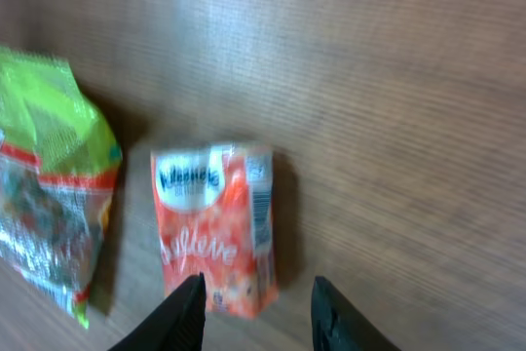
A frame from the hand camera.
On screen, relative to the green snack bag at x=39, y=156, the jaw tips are lower.
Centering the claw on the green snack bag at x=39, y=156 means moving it 0.136 m left and 0.001 m up.
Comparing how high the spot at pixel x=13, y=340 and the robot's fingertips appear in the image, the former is lower.
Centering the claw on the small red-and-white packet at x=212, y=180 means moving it 0.019 m left and 0.014 m up.
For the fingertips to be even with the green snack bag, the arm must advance 0.109 m.
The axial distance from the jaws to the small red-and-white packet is 0.046 m.
